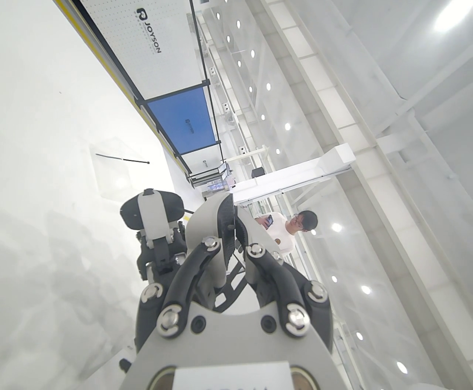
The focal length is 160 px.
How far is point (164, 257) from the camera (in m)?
0.16
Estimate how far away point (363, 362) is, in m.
3.81
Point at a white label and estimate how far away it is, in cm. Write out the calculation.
Location: (261, 375)
Endpoints: (174, 375), (290, 375)
Apparent span = 290 - 174 = 116 px
Actual span ≈ 3.3 cm
Distance from the camera = focal length × actual span / apparent span = 160 × 3.3 / 116 = 4.6 cm
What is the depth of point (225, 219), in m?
0.11
